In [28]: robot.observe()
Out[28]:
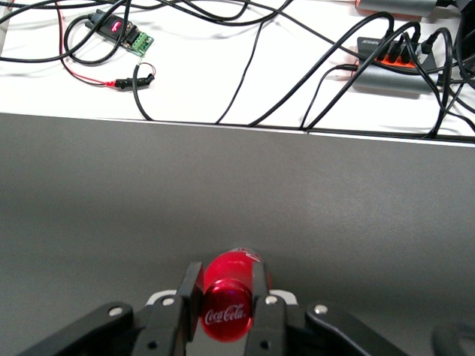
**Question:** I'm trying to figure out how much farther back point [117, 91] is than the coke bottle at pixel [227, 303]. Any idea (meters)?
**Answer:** 0.25

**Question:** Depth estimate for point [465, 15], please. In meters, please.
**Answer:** 0.36

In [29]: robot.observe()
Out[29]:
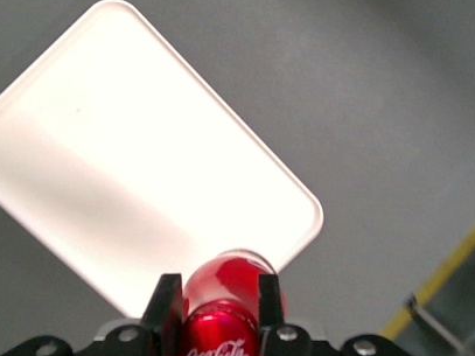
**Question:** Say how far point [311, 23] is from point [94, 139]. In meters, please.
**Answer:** 0.29

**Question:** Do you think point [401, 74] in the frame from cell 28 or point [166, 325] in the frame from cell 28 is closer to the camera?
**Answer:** point [166, 325] in the frame from cell 28

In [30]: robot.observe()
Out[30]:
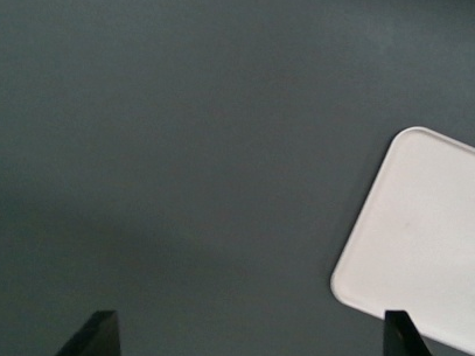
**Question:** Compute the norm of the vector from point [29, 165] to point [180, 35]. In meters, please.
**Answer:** 0.27

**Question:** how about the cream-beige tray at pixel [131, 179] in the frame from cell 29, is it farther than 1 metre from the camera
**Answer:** No.

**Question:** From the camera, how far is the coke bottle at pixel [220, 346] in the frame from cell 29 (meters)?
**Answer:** 0.13

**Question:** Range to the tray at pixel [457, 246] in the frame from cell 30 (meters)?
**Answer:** 0.59

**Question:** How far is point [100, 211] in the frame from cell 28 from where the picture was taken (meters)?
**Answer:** 0.34

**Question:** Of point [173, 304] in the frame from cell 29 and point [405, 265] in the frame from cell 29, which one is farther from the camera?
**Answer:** point [405, 265] in the frame from cell 29

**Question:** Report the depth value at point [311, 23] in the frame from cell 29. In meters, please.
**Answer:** 0.53

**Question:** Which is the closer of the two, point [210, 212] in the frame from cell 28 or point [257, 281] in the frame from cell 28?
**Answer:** point [257, 281] in the frame from cell 28

